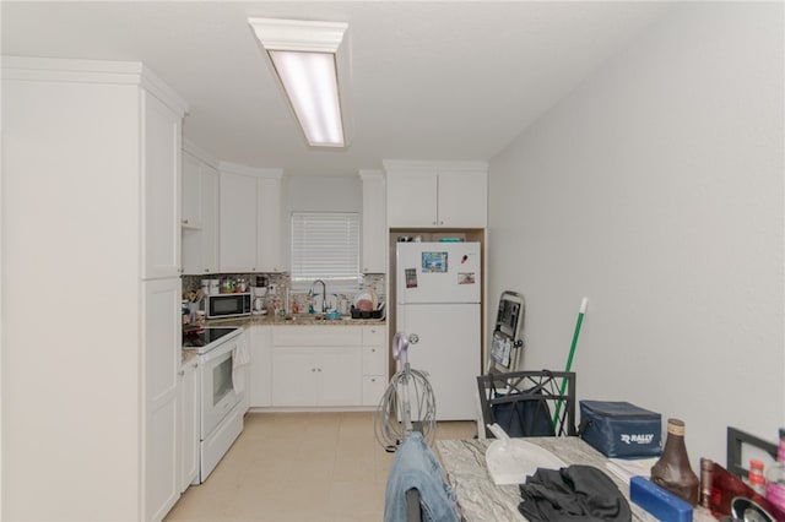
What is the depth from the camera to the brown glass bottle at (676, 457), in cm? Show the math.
Opposite edges: (672, 418), (693, 506)
Actual span across the line of sight ~ 26.6 cm
Span in pixels = sqrt((693 - 672)**2 + (506 - 418)**2) = 90 px
Focal length ~ 380 px
Distance = focal length * actual span / span in pixels = 380 * 26.6 / 90 = 112.3 cm
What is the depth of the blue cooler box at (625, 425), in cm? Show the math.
Opposite edges: (578, 429), (662, 429)
Actual span across the line of sight ~ 30.5 cm
Span in pixels = 662 - 578 = 84 px
Distance = focal length * actual span / span in pixels = 380 * 30.5 / 84 = 138.0 cm
